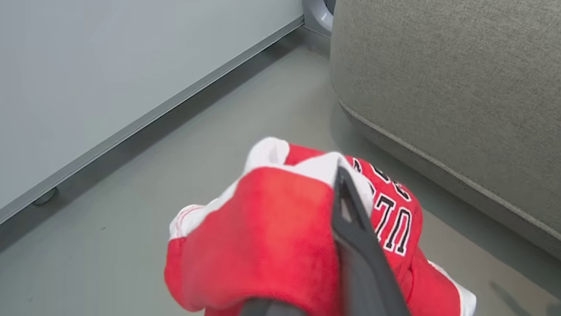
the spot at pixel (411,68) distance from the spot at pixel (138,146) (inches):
19
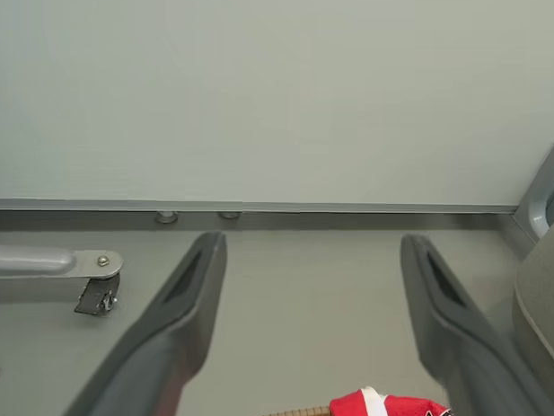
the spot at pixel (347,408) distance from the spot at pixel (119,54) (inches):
18
